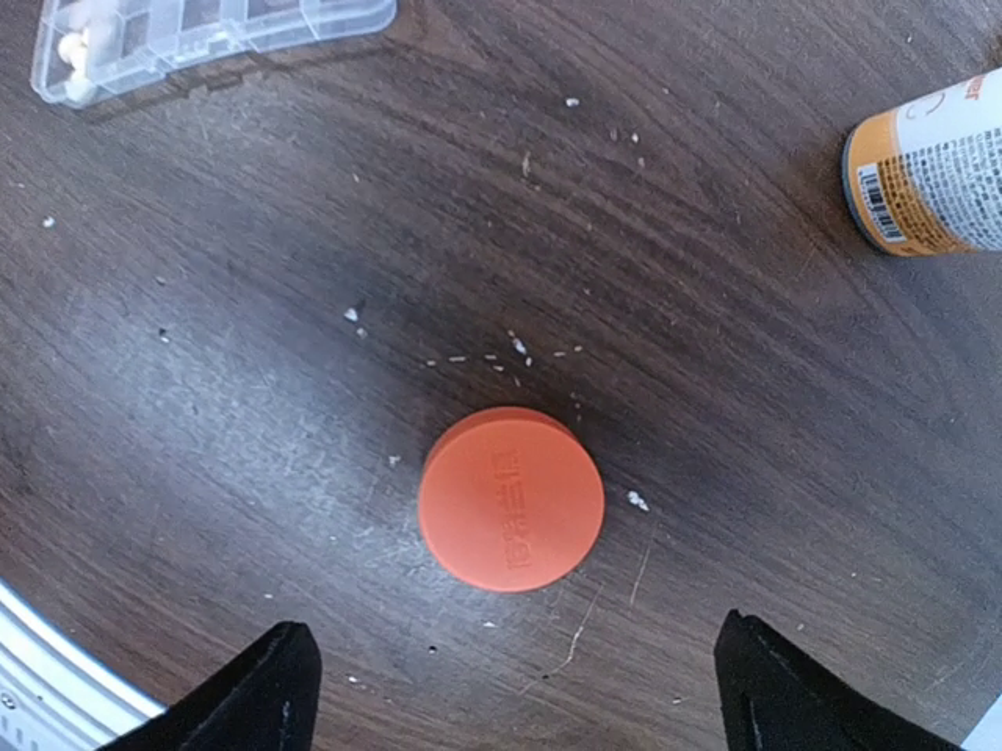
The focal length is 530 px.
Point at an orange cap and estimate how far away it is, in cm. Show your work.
Location: (509, 499)
Edges: (420, 499), (603, 499)
Size in pixels = 603 − 420 = 183 px
True size ≈ 5.0 cm
Depth = focal length × true size ÷ size in pixels = 530 × 5.0 ÷ 183 = 14.5 cm
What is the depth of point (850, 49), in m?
0.15
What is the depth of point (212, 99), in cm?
13.3
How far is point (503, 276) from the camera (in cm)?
14.9
